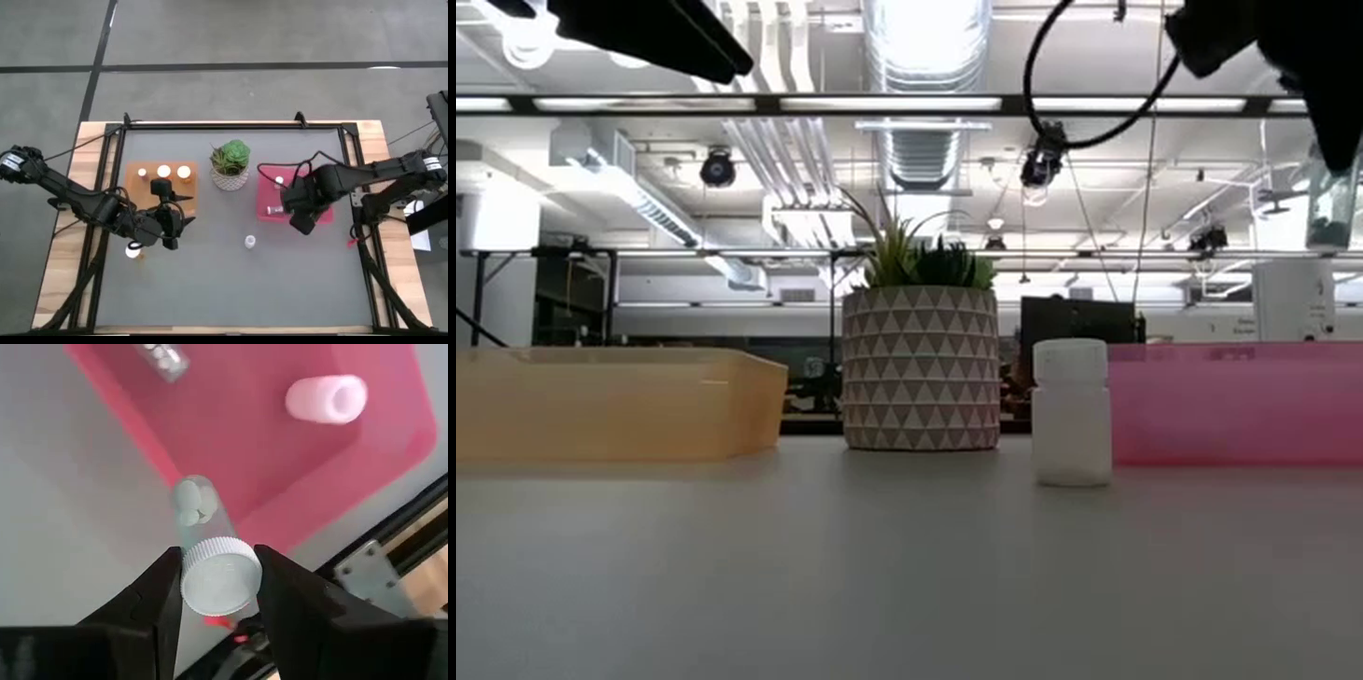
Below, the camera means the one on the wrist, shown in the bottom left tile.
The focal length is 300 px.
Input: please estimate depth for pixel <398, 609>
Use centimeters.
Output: 36.3 centimeters.
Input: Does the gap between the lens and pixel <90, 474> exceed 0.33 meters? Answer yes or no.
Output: No.
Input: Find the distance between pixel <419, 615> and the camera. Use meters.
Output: 0.387 meters.
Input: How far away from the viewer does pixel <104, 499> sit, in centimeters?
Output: 26.2 centimeters.
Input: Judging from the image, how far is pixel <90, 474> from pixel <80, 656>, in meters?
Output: 0.244 meters.
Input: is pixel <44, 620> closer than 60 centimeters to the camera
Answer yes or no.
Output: Yes.
